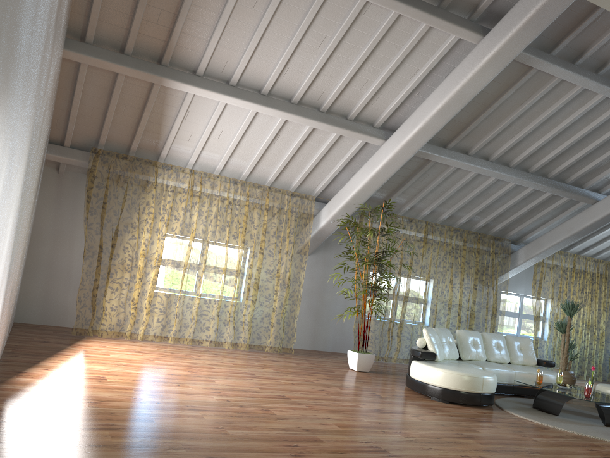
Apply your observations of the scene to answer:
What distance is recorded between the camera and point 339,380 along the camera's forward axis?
6962 mm

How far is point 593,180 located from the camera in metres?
9.48

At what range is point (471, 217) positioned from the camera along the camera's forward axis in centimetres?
1026

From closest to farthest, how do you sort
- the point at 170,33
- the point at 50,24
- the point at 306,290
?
the point at 50,24 → the point at 170,33 → the point at 306,290

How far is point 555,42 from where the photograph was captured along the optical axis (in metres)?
6.79

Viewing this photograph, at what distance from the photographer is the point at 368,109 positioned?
7.62 metres

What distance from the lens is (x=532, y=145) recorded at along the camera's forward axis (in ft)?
28.1

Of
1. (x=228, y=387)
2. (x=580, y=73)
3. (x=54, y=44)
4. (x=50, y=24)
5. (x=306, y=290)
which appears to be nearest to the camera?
(x=50, y=24)

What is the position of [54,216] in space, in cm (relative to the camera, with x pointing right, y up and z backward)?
(-371, 18, -828)

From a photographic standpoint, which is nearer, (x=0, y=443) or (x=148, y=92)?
(x=0, y=443)

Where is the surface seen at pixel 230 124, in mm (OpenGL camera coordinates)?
(-1027, 1441, -7705)

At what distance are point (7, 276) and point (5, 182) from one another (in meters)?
1.86

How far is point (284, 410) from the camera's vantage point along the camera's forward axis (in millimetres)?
4856

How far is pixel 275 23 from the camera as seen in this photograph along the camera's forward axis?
628 cm

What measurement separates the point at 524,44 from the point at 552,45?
1075 millimetres

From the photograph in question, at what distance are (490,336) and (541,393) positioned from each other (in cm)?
161

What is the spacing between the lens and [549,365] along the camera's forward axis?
8388mm

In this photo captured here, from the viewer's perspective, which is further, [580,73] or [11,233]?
[580,73]

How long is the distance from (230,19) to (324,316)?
18.6ft

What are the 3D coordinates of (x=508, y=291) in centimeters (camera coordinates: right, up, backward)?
(436, -133, -1204)

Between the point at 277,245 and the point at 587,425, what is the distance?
9069 millimetres

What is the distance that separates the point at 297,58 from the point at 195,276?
872 centimetres

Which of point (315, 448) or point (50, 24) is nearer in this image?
point (50, 24)
